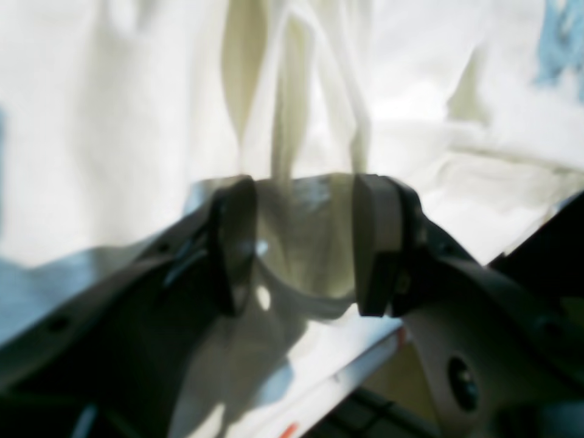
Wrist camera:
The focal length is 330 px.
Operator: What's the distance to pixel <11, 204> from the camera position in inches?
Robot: It's 3.5 inches away.
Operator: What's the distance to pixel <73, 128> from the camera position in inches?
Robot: It's 3.7 inches away.
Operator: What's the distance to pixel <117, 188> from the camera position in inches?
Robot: It's 4.0 inches away.
